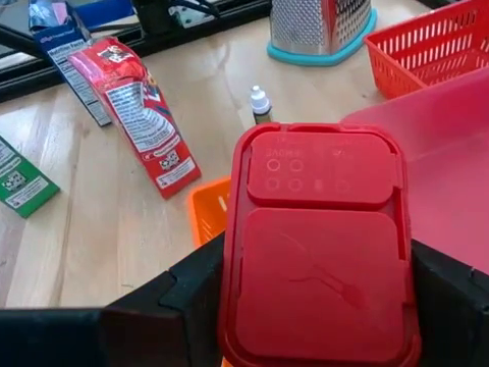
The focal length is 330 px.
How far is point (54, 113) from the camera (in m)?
0.44
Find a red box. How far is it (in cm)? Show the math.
Location: (319, 245)
Opposite edges: (225, 245), (410, 245)
Span in pixels = 410 − 225 = 185 px
Physical span ≈ 4.7 cm
Depth = focal length × physical span / span in pixels = 330 × 4.7 / 185 = 8.4 cm
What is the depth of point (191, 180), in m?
0.31
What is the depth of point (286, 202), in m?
0.09
